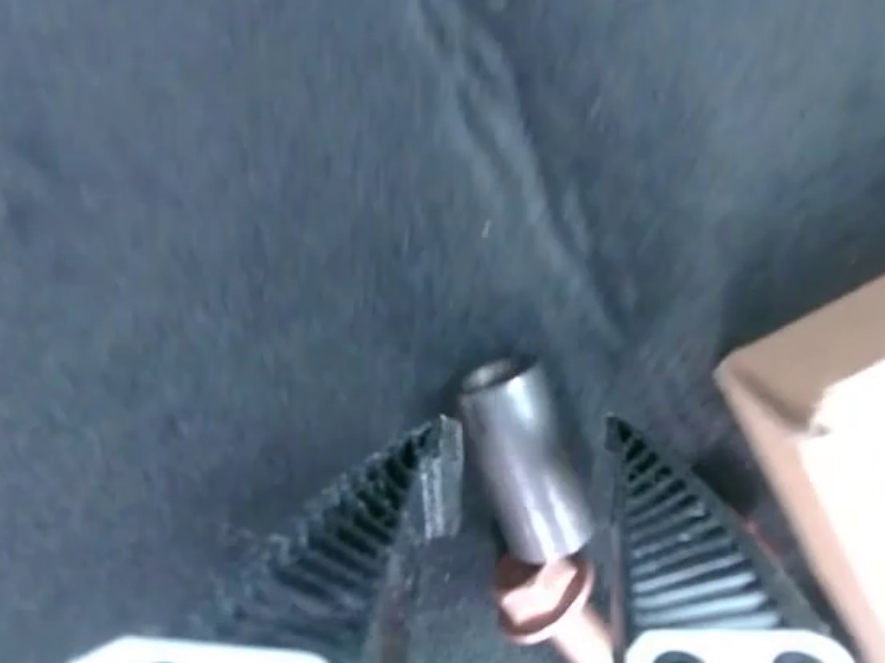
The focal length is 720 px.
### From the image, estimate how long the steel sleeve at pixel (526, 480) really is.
~39 mm

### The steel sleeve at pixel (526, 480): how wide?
~16 mm

